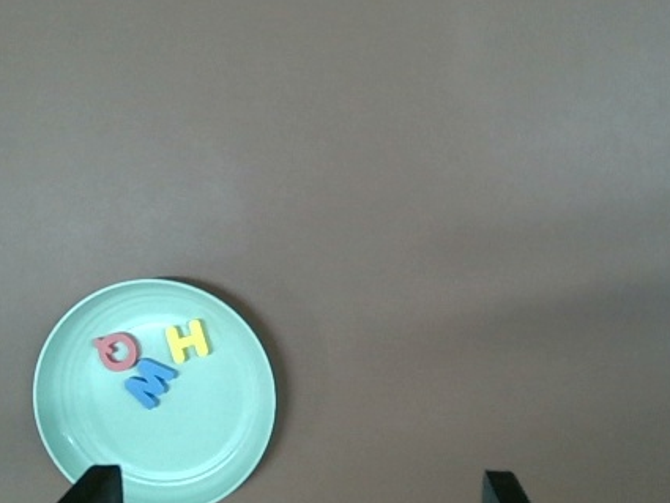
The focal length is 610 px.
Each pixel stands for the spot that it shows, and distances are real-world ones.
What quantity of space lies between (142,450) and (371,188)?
0.297 meters

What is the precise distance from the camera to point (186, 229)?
0.517 meters

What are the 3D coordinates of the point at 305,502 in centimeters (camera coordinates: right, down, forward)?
(-2.6, 21.9, 52.7)

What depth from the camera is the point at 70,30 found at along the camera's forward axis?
0.510 meters

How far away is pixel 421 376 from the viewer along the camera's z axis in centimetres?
52.0

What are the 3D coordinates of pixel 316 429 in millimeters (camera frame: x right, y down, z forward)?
(-16, 154, 523)

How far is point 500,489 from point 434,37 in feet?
1.439

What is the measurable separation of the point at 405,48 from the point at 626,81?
185mm

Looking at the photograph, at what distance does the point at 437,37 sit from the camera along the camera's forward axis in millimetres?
506

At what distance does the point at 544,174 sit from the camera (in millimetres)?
510

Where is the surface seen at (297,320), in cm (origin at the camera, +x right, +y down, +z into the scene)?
(-3.2, 5.9, 51.9)

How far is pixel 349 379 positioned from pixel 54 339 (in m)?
0.246

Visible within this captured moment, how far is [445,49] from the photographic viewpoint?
50.6 cm

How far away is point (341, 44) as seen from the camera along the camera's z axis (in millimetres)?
507

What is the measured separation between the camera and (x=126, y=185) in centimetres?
51.6

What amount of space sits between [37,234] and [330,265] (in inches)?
9.84

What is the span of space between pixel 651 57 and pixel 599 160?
0.094m

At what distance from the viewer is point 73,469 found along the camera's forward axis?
507mm
